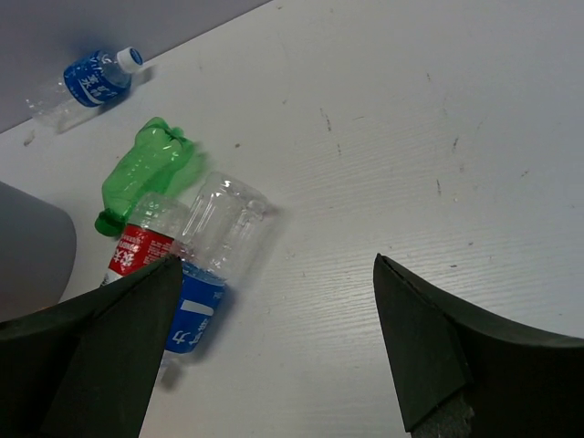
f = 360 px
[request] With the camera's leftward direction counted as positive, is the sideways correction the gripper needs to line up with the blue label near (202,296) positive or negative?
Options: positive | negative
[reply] positive
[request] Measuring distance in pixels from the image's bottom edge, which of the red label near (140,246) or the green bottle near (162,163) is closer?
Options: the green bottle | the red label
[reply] the red label
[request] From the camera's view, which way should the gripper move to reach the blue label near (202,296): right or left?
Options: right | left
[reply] left
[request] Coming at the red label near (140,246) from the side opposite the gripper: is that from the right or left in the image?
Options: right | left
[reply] left
